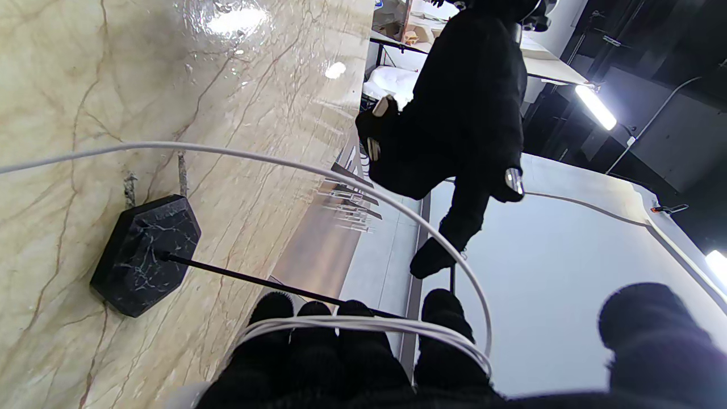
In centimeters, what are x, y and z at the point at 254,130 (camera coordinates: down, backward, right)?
(-9.0, -37.4, -13.1)

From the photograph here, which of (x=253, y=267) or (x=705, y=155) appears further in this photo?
(x=705, y=155)

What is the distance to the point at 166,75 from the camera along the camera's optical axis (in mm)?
222

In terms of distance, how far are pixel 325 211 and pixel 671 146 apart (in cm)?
315.4

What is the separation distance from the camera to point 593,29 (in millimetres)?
4059

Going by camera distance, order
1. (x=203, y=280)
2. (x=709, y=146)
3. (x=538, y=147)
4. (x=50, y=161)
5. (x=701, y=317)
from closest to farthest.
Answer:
1. (x=50, y=161)
2. (x=203, y=280)
3. (x=701, y=317)
4. (x=709, y=146)
5. (x=538, y=147)

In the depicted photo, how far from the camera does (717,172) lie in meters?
2.126

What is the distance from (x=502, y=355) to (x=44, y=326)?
0.712 m

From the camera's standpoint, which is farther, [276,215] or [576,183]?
[576,183]

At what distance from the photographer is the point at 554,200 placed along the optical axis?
1110mm

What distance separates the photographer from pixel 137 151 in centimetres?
21.5

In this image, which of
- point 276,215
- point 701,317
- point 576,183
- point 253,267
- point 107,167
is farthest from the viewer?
point 576,183

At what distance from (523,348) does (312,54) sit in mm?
716

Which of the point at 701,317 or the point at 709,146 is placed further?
the point at 709,146

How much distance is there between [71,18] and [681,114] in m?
3.641

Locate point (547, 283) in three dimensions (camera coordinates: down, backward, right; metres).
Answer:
(0.208, -0.816, 0.487)

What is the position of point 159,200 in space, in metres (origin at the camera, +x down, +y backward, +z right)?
(-0.003, -0.246, -0.162)

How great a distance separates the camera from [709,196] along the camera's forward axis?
214.3 cm

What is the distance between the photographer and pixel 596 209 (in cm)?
110.6

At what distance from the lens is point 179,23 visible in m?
0.221

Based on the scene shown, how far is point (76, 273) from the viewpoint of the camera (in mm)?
193

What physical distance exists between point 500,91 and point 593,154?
4.122 metres

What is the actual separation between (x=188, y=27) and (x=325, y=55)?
36.3cm
